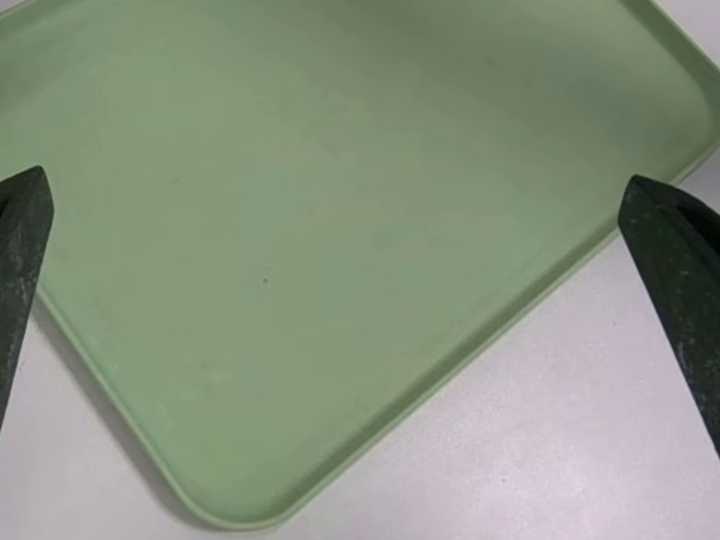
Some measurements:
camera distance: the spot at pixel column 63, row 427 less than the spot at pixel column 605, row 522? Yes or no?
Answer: yes
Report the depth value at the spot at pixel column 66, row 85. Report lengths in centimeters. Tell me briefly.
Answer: Roughly 35.8 centimetres from the viewpoint.
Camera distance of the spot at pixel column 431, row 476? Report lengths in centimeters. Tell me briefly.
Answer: 35.2 centimetres from the camera.
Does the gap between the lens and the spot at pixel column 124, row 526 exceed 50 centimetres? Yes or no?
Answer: no
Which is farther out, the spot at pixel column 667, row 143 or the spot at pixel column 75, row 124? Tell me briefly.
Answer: It's the spot at pixel column 667, row 143.
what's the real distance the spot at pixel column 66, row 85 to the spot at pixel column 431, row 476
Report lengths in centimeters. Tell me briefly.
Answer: Straight line: 25.1 centimetres.
